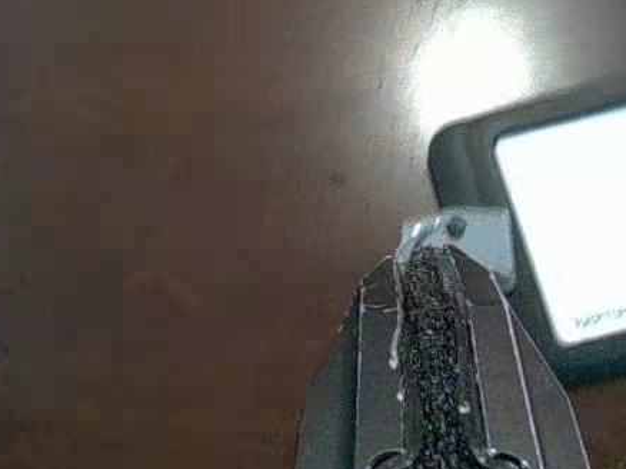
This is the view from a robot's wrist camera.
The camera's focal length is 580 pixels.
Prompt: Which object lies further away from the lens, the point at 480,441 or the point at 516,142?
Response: point at 516,142

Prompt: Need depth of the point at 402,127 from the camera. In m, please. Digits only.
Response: 0.142

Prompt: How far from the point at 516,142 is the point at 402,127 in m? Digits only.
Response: 0.028

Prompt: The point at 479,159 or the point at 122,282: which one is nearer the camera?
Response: point at 479,159

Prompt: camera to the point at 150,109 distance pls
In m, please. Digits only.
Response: 0.159

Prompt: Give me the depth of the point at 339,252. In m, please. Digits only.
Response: 0.139

